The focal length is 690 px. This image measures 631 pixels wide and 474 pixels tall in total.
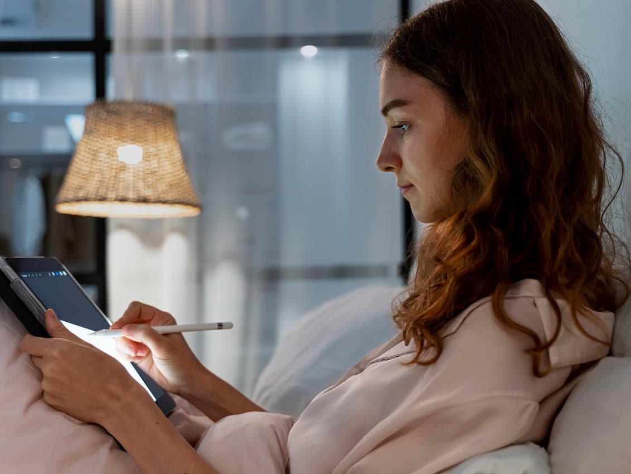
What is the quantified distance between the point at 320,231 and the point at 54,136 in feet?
4.10

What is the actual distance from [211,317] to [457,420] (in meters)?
2.18

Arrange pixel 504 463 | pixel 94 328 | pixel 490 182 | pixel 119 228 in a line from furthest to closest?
pixel 119 228, pixel 94 328, pixel 490 182, pixel 504 463

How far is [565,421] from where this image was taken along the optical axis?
2.35ft

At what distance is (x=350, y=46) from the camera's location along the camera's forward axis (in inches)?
113

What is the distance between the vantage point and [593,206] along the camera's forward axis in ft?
2.77

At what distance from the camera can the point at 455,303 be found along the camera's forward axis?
2.64 ft

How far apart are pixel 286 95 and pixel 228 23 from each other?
391 mm

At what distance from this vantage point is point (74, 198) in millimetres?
2100

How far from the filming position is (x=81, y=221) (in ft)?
9.85

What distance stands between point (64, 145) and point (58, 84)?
266 millimetres

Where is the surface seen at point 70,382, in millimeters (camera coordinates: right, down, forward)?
(-285, 169, 805)

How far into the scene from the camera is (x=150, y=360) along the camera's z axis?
1.16 metres

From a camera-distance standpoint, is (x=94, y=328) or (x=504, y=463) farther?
(x=94, y=328)

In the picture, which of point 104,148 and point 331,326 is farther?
point 104,148

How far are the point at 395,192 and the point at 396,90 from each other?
1909mm

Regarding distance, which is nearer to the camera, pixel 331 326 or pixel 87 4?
pixel 331 326

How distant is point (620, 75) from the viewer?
1125 millimetres

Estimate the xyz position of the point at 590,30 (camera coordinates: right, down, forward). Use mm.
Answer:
(518, -388, 1282)

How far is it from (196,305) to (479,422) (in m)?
2.20

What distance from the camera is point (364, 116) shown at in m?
2.82

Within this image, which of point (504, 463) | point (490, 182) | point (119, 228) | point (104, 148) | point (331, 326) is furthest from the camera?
point (119, 228)

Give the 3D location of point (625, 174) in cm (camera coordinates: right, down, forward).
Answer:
(50, -10, 109)
